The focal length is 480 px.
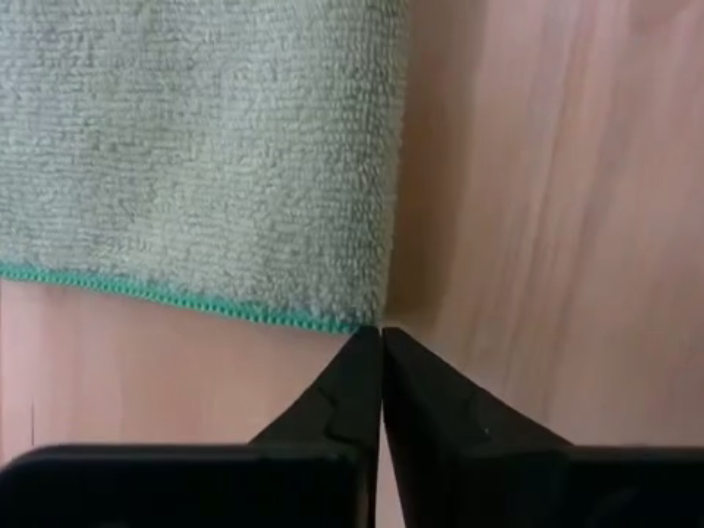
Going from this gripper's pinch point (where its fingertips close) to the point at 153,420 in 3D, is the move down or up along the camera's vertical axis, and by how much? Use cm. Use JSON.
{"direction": "down", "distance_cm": 2.4}

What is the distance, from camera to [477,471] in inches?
2.05

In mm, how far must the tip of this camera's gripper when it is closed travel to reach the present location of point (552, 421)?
42

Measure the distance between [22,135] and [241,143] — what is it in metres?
0.060

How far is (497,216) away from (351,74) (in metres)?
0.043

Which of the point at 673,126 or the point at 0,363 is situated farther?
the point at 0,363

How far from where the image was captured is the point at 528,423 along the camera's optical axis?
0.064 meters

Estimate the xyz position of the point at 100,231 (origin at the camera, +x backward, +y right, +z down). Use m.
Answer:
(-0.115, -0.062, -0.008)

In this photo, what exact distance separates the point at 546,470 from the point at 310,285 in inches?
2.73

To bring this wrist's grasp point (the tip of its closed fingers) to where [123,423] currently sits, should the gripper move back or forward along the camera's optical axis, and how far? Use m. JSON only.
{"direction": "forward", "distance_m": 0.025}

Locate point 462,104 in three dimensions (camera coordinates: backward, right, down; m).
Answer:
(-0.102, 0.024, -0.034)

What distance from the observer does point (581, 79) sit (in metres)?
0.097

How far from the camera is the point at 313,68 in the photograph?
3.77 inches

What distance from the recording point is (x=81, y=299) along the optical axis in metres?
0.129

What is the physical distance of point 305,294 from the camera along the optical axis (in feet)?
0.337

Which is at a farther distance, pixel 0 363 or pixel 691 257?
pixel 0 363

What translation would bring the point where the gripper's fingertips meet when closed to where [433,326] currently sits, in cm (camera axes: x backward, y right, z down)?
(-0.3, 1.1, -0.5)

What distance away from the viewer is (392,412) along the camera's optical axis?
88 millimetres

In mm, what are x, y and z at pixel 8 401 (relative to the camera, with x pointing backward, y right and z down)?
(-141, -105, 42)

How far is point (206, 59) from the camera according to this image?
10.3 centimetres

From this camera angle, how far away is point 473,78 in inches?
3.97

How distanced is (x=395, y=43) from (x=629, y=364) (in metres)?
0.086

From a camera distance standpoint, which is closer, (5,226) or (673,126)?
(673,126)

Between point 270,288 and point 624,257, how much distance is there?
76 mm

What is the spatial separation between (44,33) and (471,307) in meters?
0.119
